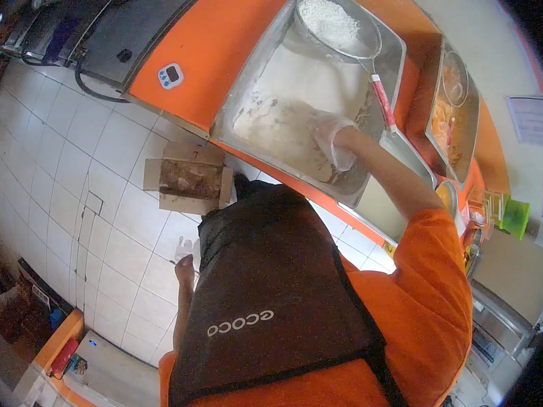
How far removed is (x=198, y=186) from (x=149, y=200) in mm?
472

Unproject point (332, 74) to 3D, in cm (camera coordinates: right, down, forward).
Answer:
(17.6, -34.7, 47.3)

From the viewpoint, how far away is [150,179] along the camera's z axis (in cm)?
103.8

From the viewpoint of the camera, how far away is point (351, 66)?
46.2 cm

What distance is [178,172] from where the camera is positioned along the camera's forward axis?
1088 mm

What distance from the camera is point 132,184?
4.088ft

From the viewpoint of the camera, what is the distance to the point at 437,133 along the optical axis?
1.839ft

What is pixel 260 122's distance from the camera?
1.573 ft

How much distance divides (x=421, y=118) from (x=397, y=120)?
0.542 feet

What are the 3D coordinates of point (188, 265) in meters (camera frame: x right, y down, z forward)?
(-0.276, 0.211, 0.638)

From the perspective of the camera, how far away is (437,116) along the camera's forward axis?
1.948 ft

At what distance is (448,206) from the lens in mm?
697

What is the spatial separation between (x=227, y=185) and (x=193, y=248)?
1.413ft

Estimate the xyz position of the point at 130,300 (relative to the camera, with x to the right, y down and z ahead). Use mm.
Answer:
(-1222, 879, 1393)

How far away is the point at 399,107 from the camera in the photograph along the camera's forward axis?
550mm
